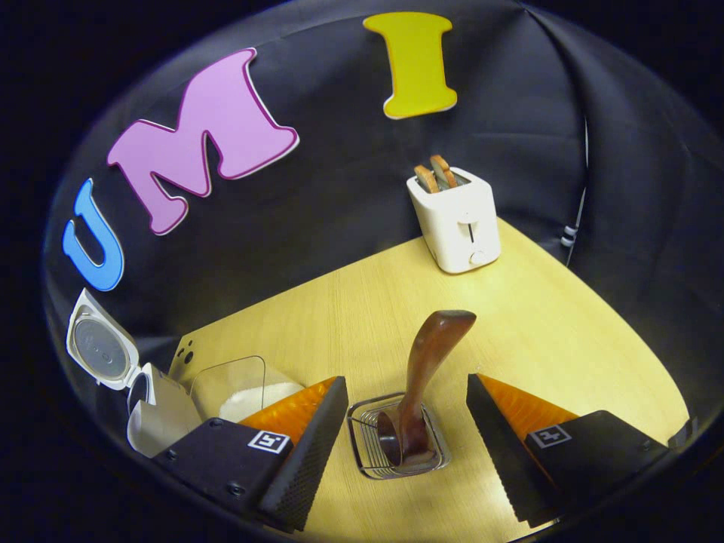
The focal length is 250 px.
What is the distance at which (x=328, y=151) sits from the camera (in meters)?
0.385

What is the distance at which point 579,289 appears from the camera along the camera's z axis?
27.3cm

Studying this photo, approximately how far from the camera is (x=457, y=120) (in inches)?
14.96

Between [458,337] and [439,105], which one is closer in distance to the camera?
[458,337]

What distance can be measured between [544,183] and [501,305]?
15.32 inches

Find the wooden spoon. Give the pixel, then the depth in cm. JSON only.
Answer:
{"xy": [426, 377], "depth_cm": 14.0}

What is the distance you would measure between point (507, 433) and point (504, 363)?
232 mm

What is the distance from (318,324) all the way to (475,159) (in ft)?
1.697

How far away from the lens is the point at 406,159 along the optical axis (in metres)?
0.435

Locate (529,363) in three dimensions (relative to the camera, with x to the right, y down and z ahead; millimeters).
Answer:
(209, 134, 237)

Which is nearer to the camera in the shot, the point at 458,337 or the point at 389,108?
the point at 458,337

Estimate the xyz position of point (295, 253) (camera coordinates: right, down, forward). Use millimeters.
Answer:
(-152, -45, 536)

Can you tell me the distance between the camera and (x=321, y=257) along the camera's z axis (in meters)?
0.563

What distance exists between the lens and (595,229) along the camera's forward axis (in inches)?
14.23

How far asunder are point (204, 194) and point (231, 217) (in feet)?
0.263

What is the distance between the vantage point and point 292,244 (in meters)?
0.516

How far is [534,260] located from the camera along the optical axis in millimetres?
367

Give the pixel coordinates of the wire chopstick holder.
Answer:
[365, 453]

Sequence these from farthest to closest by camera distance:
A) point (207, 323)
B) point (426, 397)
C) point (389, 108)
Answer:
point (207, 323) → point (389, 108) → point (426, 397)
